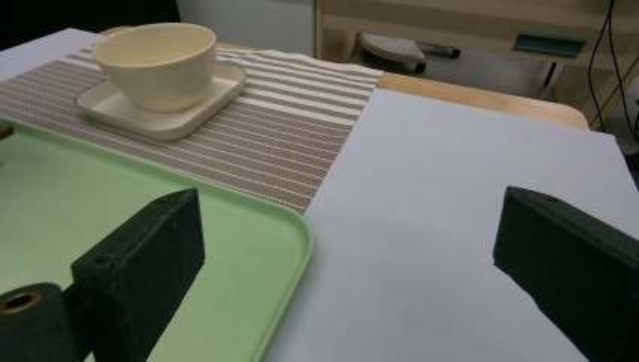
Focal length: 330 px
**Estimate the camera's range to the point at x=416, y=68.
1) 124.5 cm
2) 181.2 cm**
2

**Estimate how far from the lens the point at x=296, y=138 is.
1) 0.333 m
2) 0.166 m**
1

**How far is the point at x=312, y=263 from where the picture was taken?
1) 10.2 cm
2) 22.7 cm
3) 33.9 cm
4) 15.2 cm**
2

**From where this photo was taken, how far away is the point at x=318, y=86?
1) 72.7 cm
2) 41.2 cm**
2

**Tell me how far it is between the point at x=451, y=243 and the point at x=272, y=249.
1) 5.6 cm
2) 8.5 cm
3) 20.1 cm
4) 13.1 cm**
4

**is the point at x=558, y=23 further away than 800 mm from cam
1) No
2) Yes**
2

